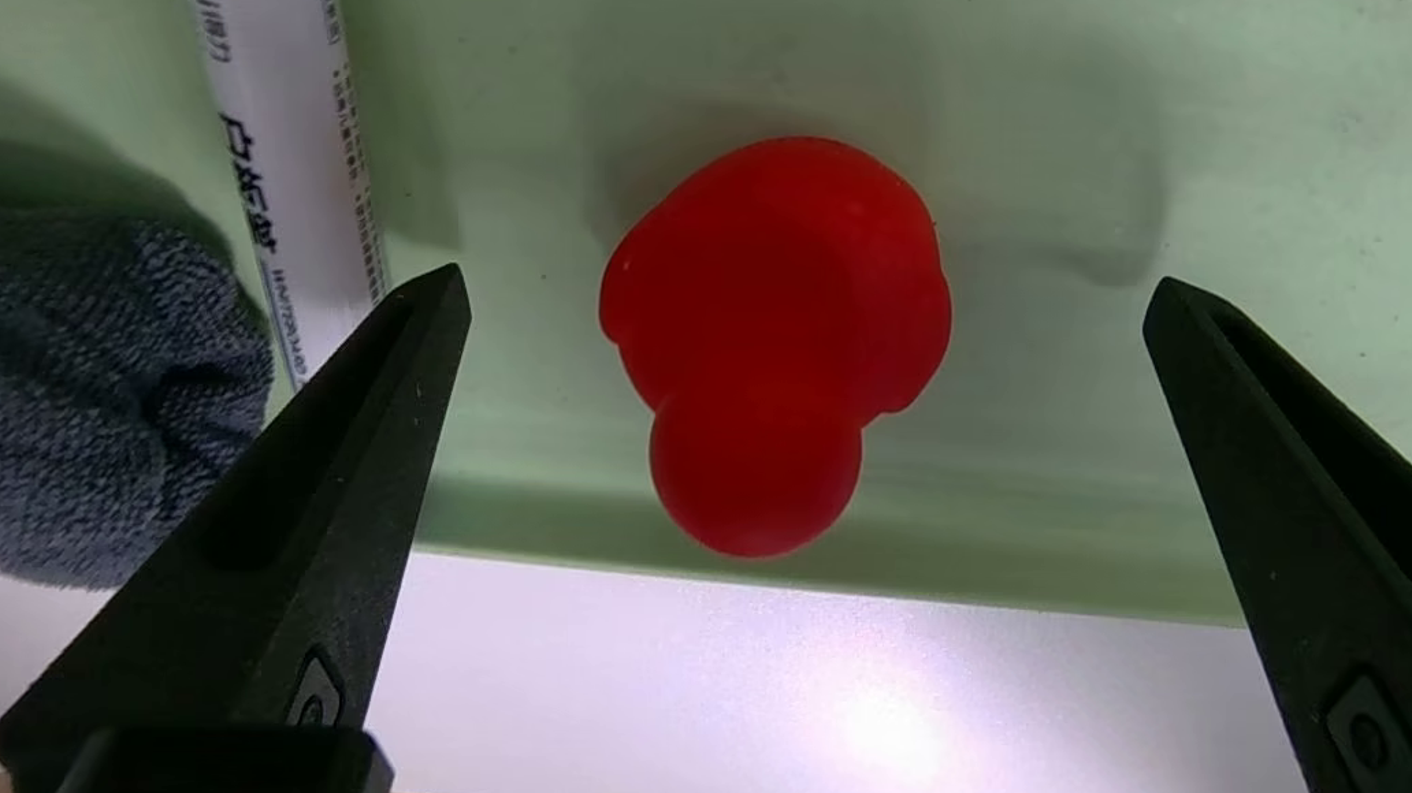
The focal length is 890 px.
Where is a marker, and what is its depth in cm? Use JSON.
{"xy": [262, 107], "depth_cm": 10.4}
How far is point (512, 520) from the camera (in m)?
0.160
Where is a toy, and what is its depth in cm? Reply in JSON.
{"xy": [777, 335], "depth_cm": 10.4}
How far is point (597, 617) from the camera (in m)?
0.191
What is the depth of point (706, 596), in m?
0.185
